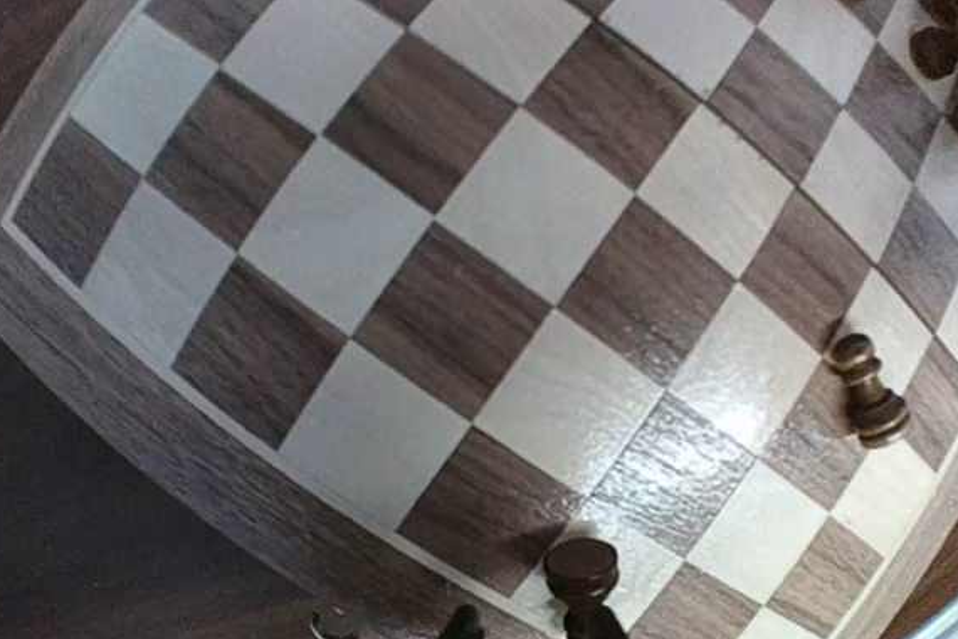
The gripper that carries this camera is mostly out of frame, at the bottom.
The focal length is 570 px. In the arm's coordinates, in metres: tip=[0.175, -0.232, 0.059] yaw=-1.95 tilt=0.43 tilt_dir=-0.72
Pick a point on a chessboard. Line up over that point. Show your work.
Chessboard: pixel (501, 219)
Spot straight below the gripper: (518, 571)
Error right in the picture ~ -0.005 m
Error up in the picture ~ 0.077 m
Picture right, in the arm's axes = (cos(yaw), sin(yaw)) = (cos(-1.95), sin(-1.95)) = (-0.370, -0.929)
Picture up, in the arm's axes = (-sin(yaw), cos(yaw)) = (0.929, -0.370)
Move = error right * picture right + error up * picture up = -0.005 * (-0.370, -0.929) + 0.077 * (0.929, -0.370) = (0.073, -0.024) m
New position = tip + move = (0.175, -0.232) + (0.073, -0.024) = (0.248, -0.256) m
Distance to move = sqrt(0.073**2 + (-0.024)**2) = 0.077 m
Already lined up (within 0.02 m)? 0.077 >= 0.02, so no
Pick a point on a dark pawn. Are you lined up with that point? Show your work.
Dark pawn: pixel (938, 47)
Spot straight below the gripper: (518, 571)
Error right in the picture ~ 0.116 m
Error up in the picture ~ 0.136 m
Picture right, in the arm's axes = (cos(yaw), sin(yaw)) = (cos(-1.95), sin(-1.95)) = (-0.370, -0.929)
Picture up, in the arm's axes = (-sin(yaw), cos(yaw)) = (0.929, -0.370)
Move = error right * picture right + error up * picture up = 0.116 * (-0.370, -0.929) + 0.136 * (0.929, -0.370) = (0.083, -0.158) m
New position = tip + move = (0.175, -0.232) + (0.083, -0.158) = (0.258, -0.390) m
Distance to move = sqrt(0.083**2 + (-0.158)**2) = 0.178 m
Lined up (within 0.02 m)? 0.178 >= 0.02, so no
